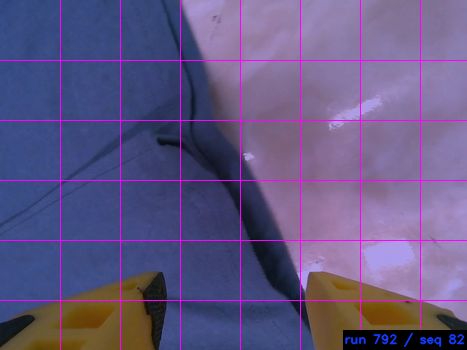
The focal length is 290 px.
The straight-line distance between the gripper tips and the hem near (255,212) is 5 cm.
